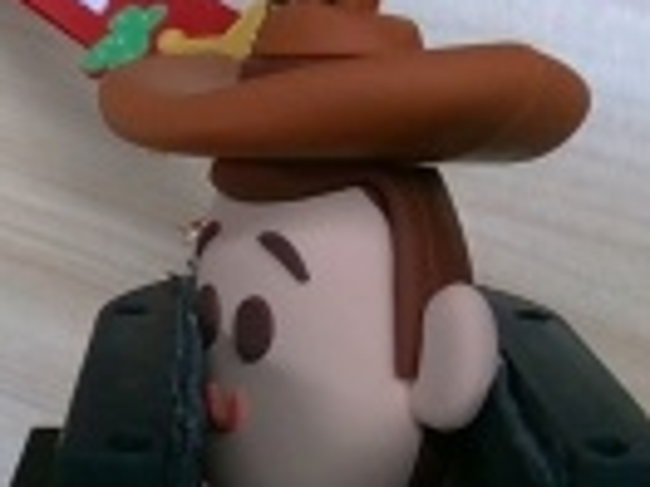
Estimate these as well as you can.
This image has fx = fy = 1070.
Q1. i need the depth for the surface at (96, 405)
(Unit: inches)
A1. The depth is 3.2 in.

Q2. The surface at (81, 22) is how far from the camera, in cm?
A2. Somewhere near 18.9 cm.

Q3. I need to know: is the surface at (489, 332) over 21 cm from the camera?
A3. nope

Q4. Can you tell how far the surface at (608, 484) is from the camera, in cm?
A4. Somewhere near 7.6 cm.

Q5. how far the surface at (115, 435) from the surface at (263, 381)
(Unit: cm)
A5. My estimate is 1.9 cm.

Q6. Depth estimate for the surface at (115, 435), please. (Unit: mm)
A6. The depth is 77 mm.

